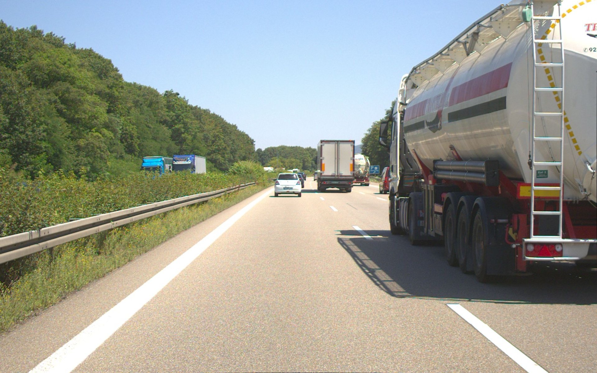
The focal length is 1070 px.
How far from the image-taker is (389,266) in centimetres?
1744

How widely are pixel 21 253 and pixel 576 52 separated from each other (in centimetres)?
682

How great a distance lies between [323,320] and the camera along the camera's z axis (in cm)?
1094

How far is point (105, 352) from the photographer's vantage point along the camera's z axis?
9.00 metres

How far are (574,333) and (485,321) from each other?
90 centimetres

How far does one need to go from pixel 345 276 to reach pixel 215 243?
742cm

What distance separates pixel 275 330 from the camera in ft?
33.7

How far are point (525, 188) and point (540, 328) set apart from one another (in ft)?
9.26

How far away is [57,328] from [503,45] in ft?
24.9

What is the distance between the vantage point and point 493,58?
15.5 m

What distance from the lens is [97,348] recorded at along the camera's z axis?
31.3ft

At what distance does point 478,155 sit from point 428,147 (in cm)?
511

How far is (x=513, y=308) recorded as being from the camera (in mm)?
12021

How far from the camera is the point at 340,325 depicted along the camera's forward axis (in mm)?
10587

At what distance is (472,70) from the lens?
1864 centimetres

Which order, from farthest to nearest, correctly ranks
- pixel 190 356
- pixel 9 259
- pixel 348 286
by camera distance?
1. pixel 348 286
2. pixel 9 259
3. pixel 190 356

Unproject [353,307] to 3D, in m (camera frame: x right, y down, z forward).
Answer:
(0.64, 1.41, 12.08)

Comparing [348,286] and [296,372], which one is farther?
[348,286]

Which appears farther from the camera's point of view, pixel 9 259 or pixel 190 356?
pixel 9 259

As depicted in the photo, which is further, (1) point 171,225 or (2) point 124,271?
(1) point 171,225

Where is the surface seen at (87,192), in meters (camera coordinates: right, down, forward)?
(-4.22, 0.19, 21.50)

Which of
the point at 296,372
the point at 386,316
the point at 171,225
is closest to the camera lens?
the point at 296,372

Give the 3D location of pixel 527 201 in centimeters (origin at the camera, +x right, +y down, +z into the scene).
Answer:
(318, 26, 1469)
